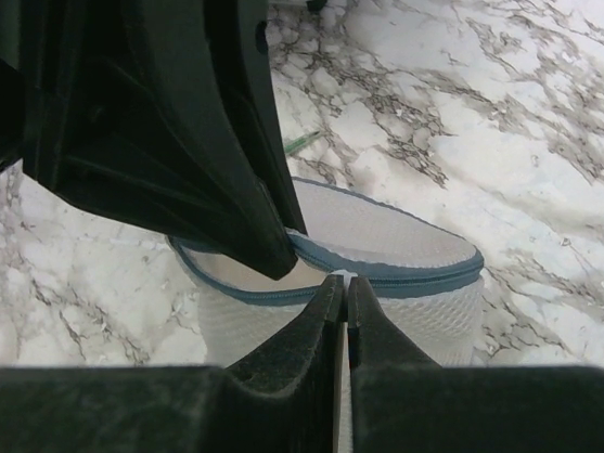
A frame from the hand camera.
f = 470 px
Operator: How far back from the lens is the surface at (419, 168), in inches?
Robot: Around 15.3 in.
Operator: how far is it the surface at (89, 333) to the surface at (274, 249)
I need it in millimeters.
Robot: Straight line: 260 mm.
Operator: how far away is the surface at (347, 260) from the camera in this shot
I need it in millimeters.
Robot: It's 164 mm away.
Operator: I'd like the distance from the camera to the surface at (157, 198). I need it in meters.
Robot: Maybe 0.162 m.
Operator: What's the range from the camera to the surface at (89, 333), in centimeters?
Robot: The surface at (89, 333) sits about 36.5 cm away.
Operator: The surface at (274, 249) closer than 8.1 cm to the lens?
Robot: No
